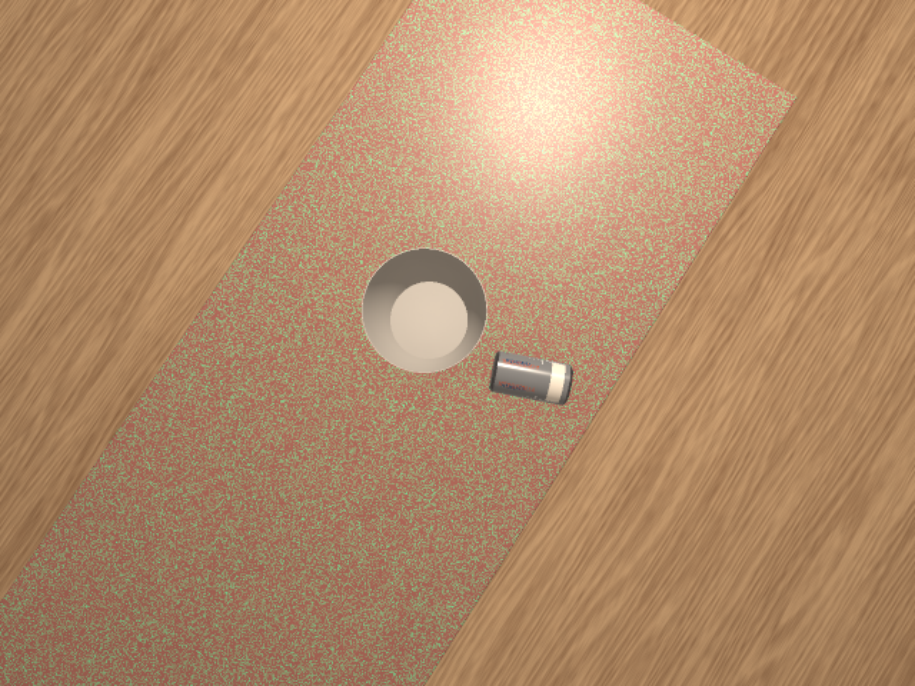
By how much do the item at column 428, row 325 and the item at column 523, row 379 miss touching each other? 40 mm.
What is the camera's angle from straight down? 4 degrees.
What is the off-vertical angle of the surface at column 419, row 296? 90 degrees.
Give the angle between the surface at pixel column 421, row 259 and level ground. 83 degrees.
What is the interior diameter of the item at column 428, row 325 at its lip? 178 mm.
